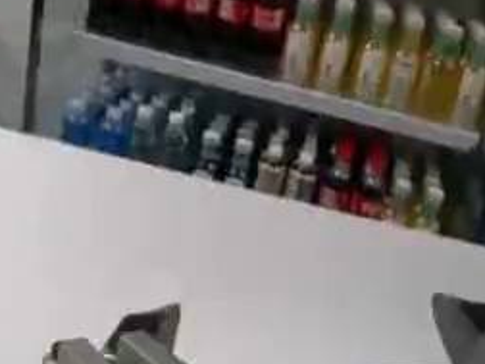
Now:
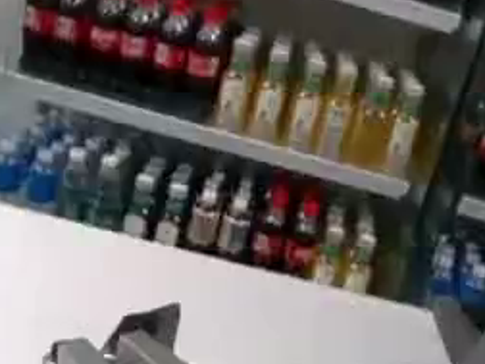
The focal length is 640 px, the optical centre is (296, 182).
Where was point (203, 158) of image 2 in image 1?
[267, 114]
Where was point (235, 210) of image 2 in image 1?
[301, 165]
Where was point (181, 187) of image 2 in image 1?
[247, 143]
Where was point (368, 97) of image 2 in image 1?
[436, 47]
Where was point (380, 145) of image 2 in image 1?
[449, 97]
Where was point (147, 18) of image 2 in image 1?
out of view
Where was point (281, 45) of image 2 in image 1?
out of view
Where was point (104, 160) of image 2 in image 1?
[171, 117]
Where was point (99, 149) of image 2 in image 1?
[166, 106]
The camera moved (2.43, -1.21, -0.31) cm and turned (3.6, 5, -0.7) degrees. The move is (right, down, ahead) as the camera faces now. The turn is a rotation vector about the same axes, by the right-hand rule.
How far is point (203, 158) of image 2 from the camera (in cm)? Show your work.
Match in image 1: (267, 114)
Lens distortion: small
With the camera's turn undone = (267, 114) rotated by (-3.6, -5, 0.7) degrees = (212, 153)
Disparity in x = 212 - 203 = 9 px, too small to triangulate
Depth ≈ 158.3 cm
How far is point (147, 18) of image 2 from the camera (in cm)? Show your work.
Match in image 1: out of view, so can't triangulate
Depth ≈ 130.0 cm
